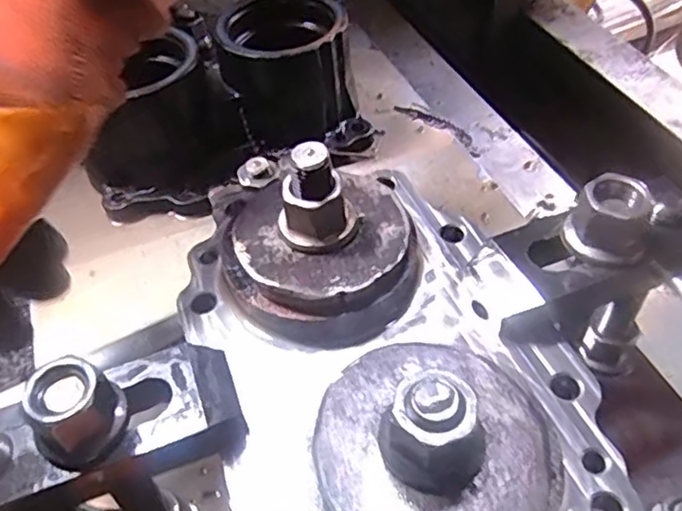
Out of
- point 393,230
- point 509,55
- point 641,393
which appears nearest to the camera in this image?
point 393,230

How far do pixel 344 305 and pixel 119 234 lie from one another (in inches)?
8.64

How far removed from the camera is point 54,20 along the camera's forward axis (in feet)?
0.689

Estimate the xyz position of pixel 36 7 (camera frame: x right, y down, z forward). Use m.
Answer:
(-0.101, -0.082, 0.209)

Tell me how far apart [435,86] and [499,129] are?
0.273 feet

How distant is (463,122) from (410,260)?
31.7 cm

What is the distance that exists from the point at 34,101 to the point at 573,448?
21.4 cm

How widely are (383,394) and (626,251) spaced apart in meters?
0.110

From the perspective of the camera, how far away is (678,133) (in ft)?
2.026

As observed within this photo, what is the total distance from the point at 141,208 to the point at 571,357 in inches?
11.21

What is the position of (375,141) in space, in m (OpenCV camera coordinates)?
(0.024, -0.081, 0.456)

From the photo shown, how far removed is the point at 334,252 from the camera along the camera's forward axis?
24.9 cm

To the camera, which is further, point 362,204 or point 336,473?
point 362,204

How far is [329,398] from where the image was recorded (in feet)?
0.689

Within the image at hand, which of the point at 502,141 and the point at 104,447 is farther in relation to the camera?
the point at 502,141

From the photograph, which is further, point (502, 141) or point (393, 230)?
point (502, 141)

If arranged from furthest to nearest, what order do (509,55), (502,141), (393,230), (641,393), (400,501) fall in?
(509,55), (502,141), (641,393), (393,230), (400,501)

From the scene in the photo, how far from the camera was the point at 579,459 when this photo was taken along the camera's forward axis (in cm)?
21.4

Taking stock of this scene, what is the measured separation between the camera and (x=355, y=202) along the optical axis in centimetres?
26.6

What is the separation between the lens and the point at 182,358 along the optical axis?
0.225m

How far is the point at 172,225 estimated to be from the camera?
409mm

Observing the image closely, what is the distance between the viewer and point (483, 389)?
0.680 feet

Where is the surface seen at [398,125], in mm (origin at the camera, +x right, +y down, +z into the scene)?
(42, -95, 469)
